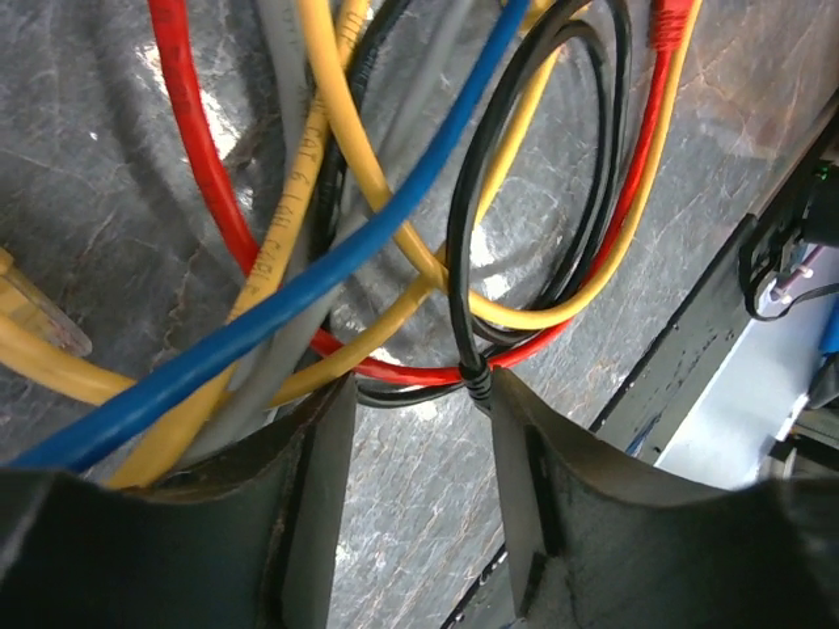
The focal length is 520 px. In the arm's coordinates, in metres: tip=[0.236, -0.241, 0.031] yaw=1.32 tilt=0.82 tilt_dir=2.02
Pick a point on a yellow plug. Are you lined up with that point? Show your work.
Yellow plug: pixel (24, 304)
Where the gripper would land if lowered vertically: (384, 358)
Offset right in the picture ≈ -0.083 m
Offset up in the picture ≈ 0.040 m
Picture right, in the arm's axes = (cos(yaw), sin(yaw)) = (cos(1.32), sin(1.32)) = (0.248, 0.969)
Picture up, in the arm's axes = (-sin(yaw), cos(yaw)) = (-0.969, 0.248)
Move = offset right × picture right + offset up × picture up = -0.083 × (0.248, 0.969) + 0.040 × (-0.969, 0.248) = (-0.059, -0.071) m
New position = tip + move = (0.236, -0.241) + (-0.059, -0.071) = (0.177, -0.312) m
Length of the move = √((-0.059)² + (-0.071)²) = 0.092 m
Lined up (within 0.02 m)? 0.092 ≥ 0.02, so no
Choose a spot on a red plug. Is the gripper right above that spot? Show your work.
Red plug: pixel (662, 39)
Where the gripper would land if lowered vertically: (384, 358)
Offset right in the picture ≈ 0.147 m
Offset up in the picture ≈ 0.100 m
Picture right, in the arm's axes = (cos(yaw), sin(yaw)) = (cos(1.32), sin(1.32)) = (0.248, 0.969)
Picture up, in the arm's axes = (-sin(yaw), cos(yaw)) = (-0.969, 0.248)
Move = offset right × picture right + offset up × picture up = 0.147 × (0.248, 0.969) + 0.100 × (-0.969, 0.248) = (-0.060, 0.167) m
New position = tip + move = (0.236, -0.241) + (-0.060, 0.167) = (0.176, -0.074) m
Length of the move = √((-0.060)² + 0.167²) = 0.177 m
Lined up (within 0.02 m)? 0.177 ≥ 0.02, so no
